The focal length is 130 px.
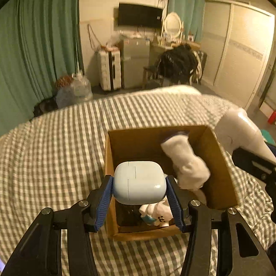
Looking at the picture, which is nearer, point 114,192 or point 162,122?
point 114,192

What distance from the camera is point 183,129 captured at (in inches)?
10.15

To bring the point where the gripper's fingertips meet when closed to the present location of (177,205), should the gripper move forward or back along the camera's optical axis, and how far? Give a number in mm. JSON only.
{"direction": "back", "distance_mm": 55}

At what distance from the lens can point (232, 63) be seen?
1.553m

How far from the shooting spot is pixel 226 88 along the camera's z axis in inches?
74.60

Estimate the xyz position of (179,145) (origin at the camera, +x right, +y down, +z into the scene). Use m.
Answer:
(0.081, 0.014, 0.247)

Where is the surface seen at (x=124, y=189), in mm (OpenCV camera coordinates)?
(-10, 38, 93)

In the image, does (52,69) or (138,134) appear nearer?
(138,134)

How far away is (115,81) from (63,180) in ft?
5.623

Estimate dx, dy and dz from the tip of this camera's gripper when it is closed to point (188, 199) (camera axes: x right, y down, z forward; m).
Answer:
(0.033, -0.002, -0.054)

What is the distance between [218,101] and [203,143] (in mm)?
415

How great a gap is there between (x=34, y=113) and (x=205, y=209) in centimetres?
211.3

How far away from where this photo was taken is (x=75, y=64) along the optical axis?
1.685m

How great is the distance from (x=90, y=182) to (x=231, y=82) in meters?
2.557

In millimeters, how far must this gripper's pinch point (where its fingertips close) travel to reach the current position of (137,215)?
145

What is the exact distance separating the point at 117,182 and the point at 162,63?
52.68 inches

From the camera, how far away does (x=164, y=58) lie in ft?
3.642

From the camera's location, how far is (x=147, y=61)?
1.746 metres

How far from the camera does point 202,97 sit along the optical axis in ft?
1.770

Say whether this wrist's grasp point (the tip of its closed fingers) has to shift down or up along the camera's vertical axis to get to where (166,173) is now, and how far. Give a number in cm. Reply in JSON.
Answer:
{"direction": "down", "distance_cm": 4.0}

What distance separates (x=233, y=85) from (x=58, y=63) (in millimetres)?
2958

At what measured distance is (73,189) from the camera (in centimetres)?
26.3

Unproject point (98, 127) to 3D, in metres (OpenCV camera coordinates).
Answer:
(-0.115, -0.031, 0.372)

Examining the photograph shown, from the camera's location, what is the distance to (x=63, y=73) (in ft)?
5.670

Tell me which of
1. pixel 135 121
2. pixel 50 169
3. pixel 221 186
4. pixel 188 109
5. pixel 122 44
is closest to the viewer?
pixel 221 186

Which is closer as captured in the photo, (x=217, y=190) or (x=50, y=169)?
(x=217, y=190)

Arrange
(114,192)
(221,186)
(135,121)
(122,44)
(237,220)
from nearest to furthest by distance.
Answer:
(237,220) → (114,192) → (221,186) → (135,121) → (122,44)
